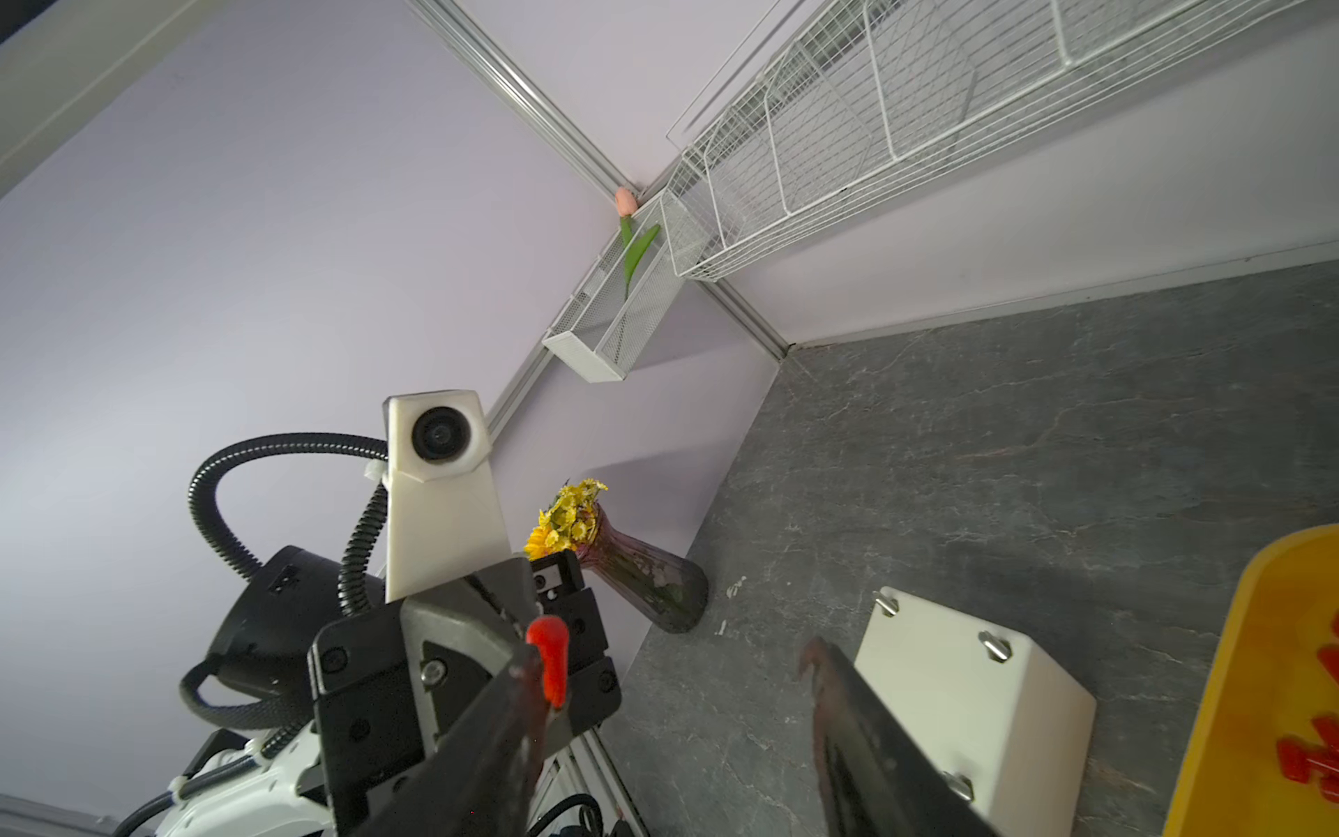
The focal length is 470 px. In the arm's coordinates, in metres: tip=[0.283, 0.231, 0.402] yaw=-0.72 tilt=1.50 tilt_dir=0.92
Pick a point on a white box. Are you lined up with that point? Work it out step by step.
White box: at (963, 696)
Spot straight below the gripper: below the image
Gap right in the image ≈ -0.032 m
Gap up in the image ≈ 0.110 m
Image right, in the arm's axes = (cos(yaw), sin(yaw)) = (cos(-0.72), sin(-0.72)) = (0.752, -0.659)
Image up, in the arm's axes = (-sin(yaw), cos(yaw)) = (0.659, 0.752)
Move = gap right * image right + gap up * image up = -0.032 * (0.752, -0.659) + 0.110 * (0.659, 0.752) = (0.048, 0.104) m
Goal = tip + move = (0.283, 0.231) + (0.048, 0.104) = (0.331, 0.335) m
Length of the move = sqrt(0.048^2 + 0.104^2) = 0.115 m
Lined up (within 0.02 m)? 0.115 >= 0.02, so no
